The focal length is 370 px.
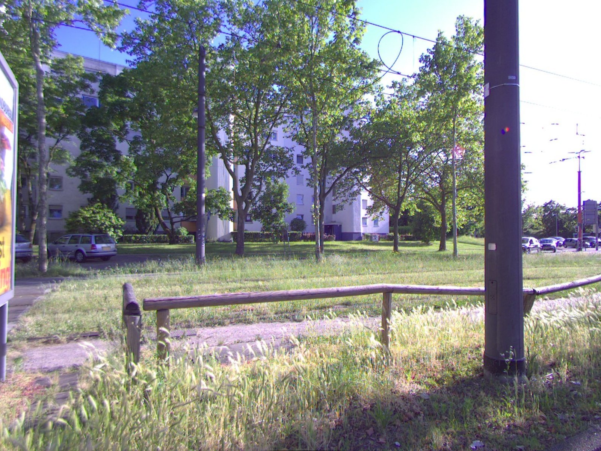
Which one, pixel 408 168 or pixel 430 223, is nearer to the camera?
pixel 408 168

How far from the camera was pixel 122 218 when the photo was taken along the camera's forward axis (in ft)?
120

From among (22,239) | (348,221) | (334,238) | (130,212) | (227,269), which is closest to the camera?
(227,269)

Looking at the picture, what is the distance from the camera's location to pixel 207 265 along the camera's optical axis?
456 inches

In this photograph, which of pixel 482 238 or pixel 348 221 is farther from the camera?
pixel 348 221

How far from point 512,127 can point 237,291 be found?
22.4ft

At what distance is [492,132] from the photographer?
3.42 m

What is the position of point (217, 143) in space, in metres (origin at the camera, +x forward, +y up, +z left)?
(22.14, 4.68, 4.95)

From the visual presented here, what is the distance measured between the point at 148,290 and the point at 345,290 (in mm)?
4611

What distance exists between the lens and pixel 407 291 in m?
8.41

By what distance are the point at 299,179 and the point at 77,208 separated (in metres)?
28.3

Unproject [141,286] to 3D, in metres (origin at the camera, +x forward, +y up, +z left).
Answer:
(9.17, -1.45, 3.91)

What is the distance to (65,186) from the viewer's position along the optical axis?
37362mm

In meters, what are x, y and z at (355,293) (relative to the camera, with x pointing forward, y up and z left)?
(8.24, -1.45, -1.24)

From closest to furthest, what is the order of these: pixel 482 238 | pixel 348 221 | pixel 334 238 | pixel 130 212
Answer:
pixel 482 238, pixel 130 212, pixel 334 238, pixel 348 221

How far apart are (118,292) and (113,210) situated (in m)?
36.0

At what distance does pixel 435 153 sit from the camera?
38.1 metres

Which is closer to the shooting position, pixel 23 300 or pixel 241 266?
pixel 23 300

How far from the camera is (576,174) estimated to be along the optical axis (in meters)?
48.3

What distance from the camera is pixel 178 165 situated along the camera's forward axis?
85.9 feet

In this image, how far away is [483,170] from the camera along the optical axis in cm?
348

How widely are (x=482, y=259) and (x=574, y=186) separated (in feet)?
186

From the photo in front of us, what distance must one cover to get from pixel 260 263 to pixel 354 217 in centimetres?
3960
